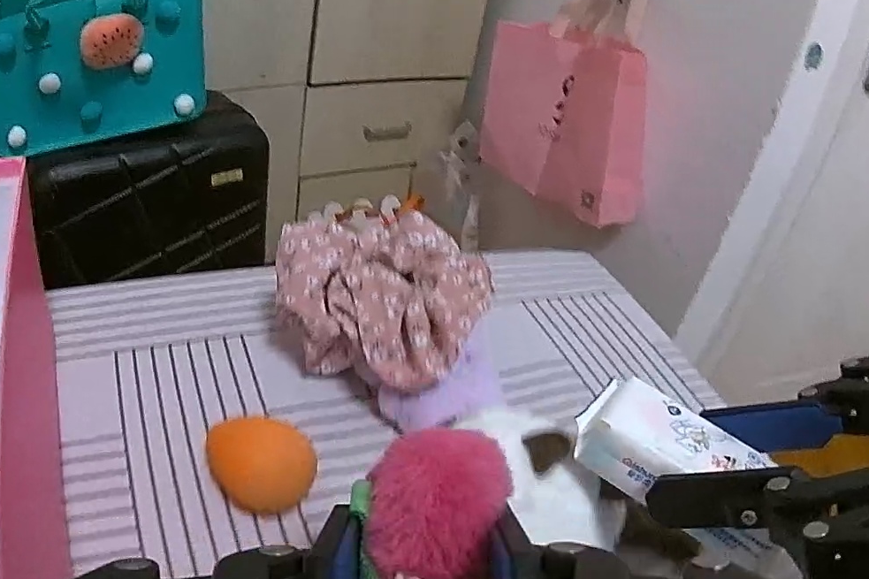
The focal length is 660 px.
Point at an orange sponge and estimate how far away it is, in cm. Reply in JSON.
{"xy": [262, 462], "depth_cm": 25.8}
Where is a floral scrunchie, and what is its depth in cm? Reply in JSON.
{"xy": [382, 308], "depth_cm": 29.8}
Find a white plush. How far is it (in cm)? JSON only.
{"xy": [550, 476], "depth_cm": 23.1}
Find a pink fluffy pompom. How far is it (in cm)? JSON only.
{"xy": [439, 520], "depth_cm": 13.6}
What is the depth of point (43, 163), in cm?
71.9
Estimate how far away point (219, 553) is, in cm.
25.5
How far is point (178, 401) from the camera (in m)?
0.31
